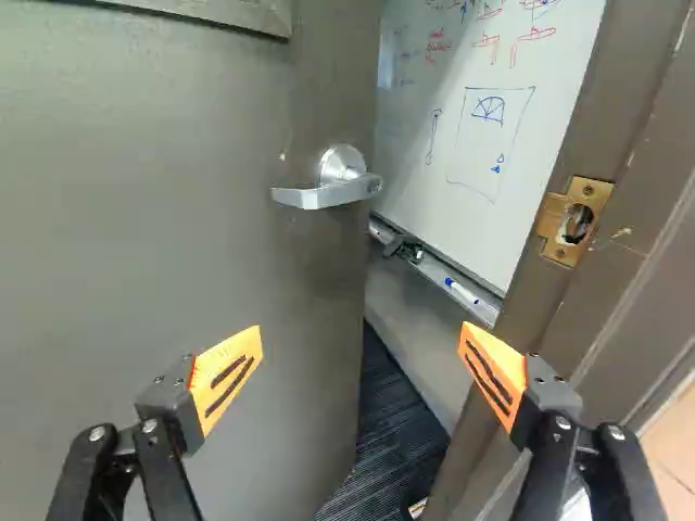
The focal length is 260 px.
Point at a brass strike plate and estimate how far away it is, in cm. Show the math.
Pixel: (568, 216)
Edges: (549, 257), (585, 178)
Size in pixels = √((585 − 549)² + (257 − 178)²) = 87 px
Actual size ≈ 6.9 cm
Distance from the camera = focal length × actual size ÷ size in pixels = 260 × 6.9 ÷ 87 = 20.6 cm
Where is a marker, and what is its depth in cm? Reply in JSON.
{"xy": [450, 282], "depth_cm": 74.8}
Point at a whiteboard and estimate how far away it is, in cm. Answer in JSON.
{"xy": [481, 78], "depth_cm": 57.7}
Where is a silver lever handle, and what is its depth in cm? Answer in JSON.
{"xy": [333, 170], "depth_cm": 35.6}
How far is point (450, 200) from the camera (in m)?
0.737
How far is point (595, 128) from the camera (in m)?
0.189
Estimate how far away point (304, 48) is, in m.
0.282
